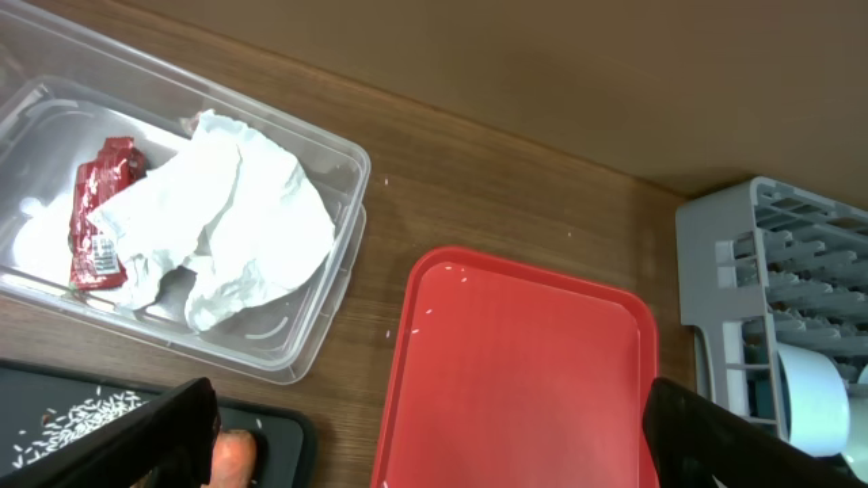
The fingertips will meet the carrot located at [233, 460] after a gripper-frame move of 0.15 m to the left, 0.22 m down and 0.15 m forward.
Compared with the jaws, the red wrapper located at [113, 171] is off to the left.
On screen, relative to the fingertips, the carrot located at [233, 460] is lower.
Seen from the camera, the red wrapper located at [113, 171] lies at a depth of 0.36 m.
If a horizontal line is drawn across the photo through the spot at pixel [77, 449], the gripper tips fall above it.
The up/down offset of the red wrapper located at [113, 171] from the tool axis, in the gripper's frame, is 0.03 m down.
